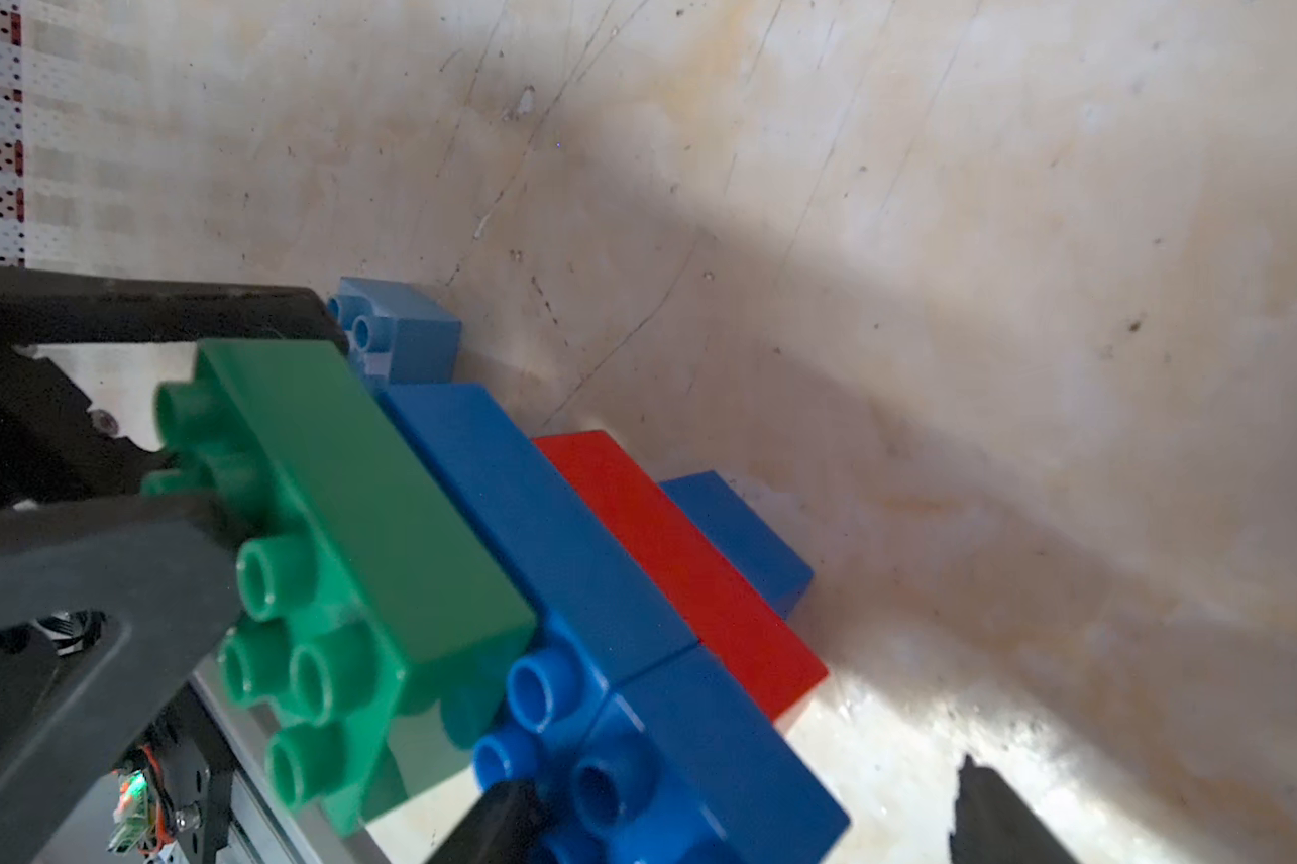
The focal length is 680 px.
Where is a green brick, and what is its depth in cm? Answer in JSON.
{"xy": [383, 631], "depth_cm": 8.5}
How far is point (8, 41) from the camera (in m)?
0.465
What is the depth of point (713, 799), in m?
0.085
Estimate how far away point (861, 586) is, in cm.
13.4
